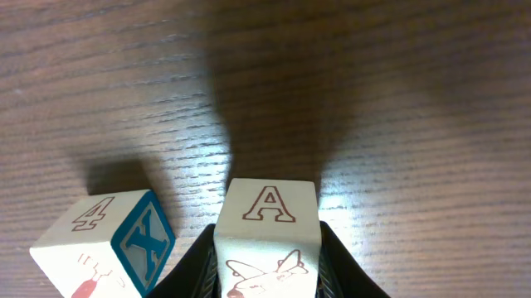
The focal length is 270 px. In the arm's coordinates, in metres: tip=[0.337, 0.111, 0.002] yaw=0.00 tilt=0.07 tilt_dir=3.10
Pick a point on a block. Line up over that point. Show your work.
Block: pixel (267, 208)
Where the gripper would land: (262, 246)
Error right in the picture ≈ 0.002 m
Error up in the picture ≈ 0.019 m
Picture right, in the arm's axes = (cos(yaw), sin(yaw)) = (cos(0.00), sin(0.00)) = (1.000, 0.000)
Picture up, in the arm's axes = (-sin(yaw), cos(yaw)) = (0.000, 1.000)
Move = error right · picture right + error up · picture up = 0.002 · (1.000, 0.000) + 0.019 · (0.000, 1.000) = (0.002, 0.019) m
Goal = tip + move = (0.337, 0.111) + (0.002, 0.019) = (0.339, 0.130) m
Length of the move = √(0.002² + 0.019²) = 0.019 m
Lined up before the move (within 0.02 m)? 0.019 < 0.02, so yes
